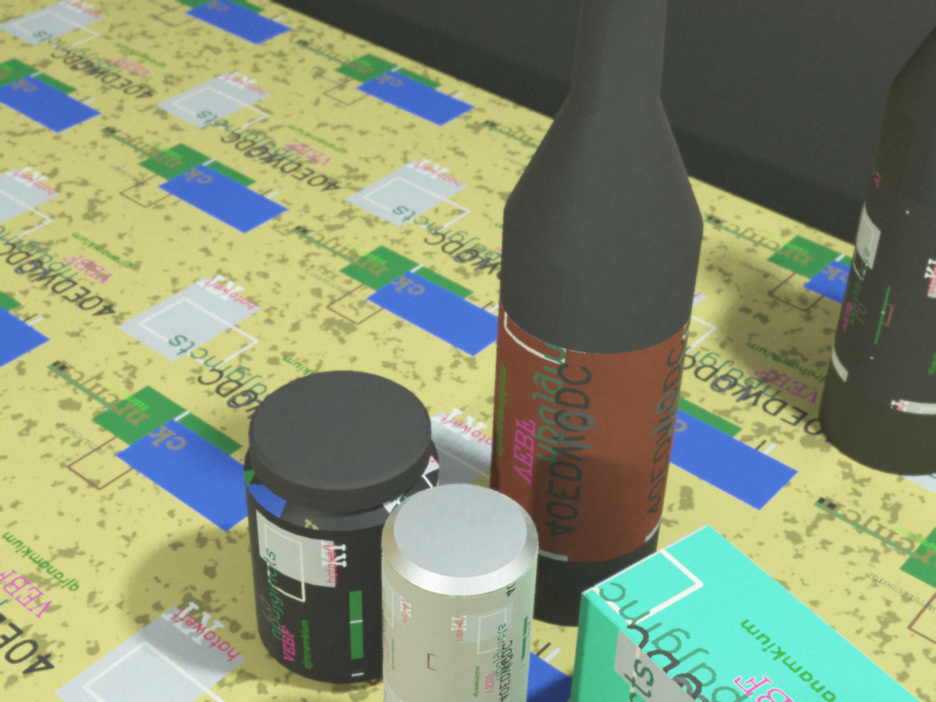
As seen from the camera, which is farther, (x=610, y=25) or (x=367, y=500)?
(x=367, y=500)

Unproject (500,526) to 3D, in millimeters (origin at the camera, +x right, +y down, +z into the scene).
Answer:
(11, 60, 502)

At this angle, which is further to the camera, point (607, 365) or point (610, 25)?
point (607, 365)

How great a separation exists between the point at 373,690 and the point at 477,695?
0.364 ft

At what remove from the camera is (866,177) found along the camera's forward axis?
3.531ft

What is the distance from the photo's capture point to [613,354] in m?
0.554

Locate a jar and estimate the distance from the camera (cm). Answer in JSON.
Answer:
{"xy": [330, 515], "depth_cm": 55.6}

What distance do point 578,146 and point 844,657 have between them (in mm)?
205

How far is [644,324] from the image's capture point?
0.549 metres

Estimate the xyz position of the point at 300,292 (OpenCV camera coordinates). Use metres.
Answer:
(-0.094, -0.033, 0.837)

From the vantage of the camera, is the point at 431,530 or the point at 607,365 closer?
the point at 431,530

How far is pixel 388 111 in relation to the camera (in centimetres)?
100.7

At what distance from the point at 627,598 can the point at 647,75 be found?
19.1 centimetres

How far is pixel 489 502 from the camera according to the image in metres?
0.511

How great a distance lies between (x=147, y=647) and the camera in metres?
0.629

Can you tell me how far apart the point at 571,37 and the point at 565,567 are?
2.202 feet

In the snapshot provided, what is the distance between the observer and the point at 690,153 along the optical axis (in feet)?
3.846

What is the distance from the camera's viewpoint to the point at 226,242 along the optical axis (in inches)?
34.46
